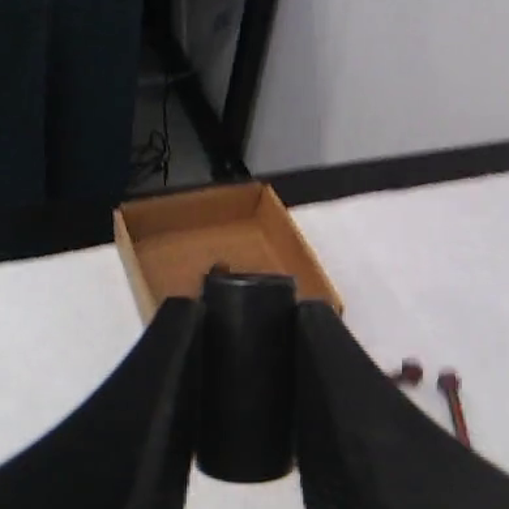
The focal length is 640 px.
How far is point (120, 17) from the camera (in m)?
1.089
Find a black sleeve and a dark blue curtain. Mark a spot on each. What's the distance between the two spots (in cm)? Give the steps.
Black sleeve: pixel (243, 389), depth: about 11.1 cm
Dark blue curtain: pixel (7, 33), depth: about 97.6 cm
Offset in the image plane: about 43.1 cm
Depth offset = 97.6 - 11.1 = 86.5 cm
Straight-line distance = sqrt(offset in the image plane^2 + depth offset^2) = sqrt(43.1^2 + 86.5^2) = 96.6 cm
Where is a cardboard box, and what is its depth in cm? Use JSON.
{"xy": [195, 247], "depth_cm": 59.9}
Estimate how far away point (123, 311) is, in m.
0.534
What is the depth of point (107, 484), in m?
0.062
